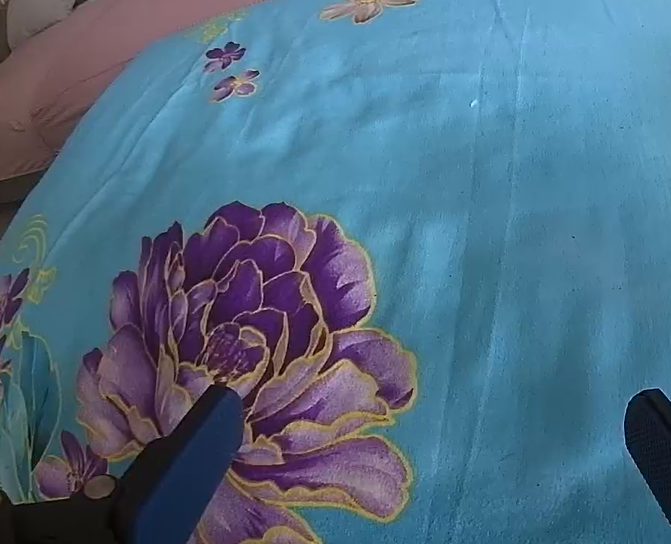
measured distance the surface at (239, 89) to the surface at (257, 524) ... 28.6 cm
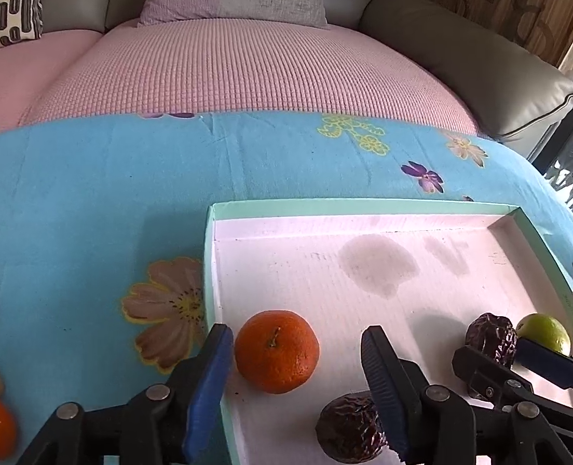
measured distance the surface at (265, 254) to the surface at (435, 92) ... 46.8 cm
